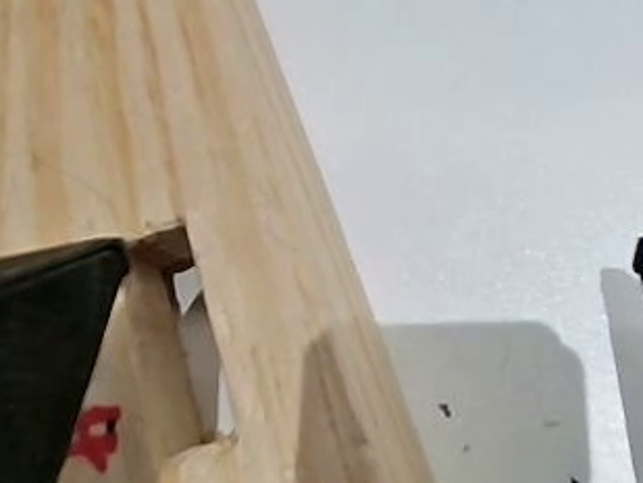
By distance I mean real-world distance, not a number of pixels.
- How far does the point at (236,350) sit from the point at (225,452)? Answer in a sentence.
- Measured in 3D, the distance from the point at (225,452) to the point at (236,350) is 15 mm.
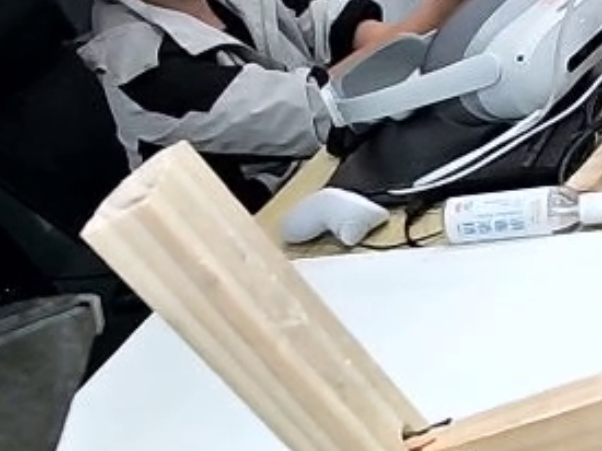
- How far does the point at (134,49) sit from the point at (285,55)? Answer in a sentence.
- Measured in 3D, the distance from the point at (285,55) to the point at (134,49) is 230 mm.
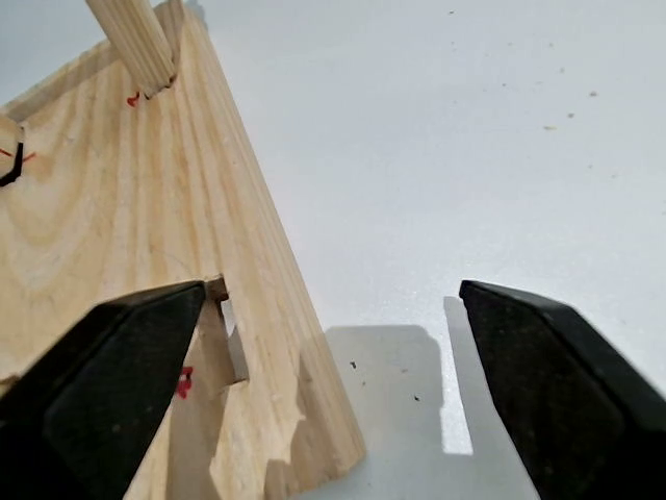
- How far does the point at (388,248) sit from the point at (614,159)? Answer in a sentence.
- Measured in 3D, the distance from the point at (614,159) to the point at (388,248) is 84 mm.
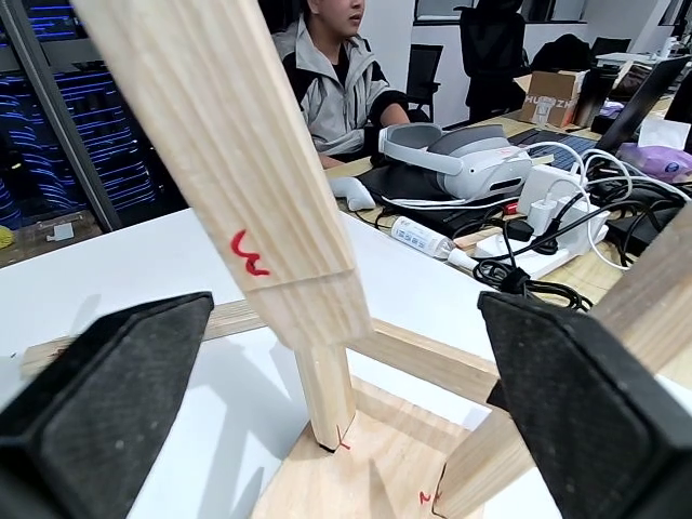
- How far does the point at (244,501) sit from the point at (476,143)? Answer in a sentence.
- Measured in 3D, the distance from the point at (476,143) to the point at (244,501) is 563 mm.
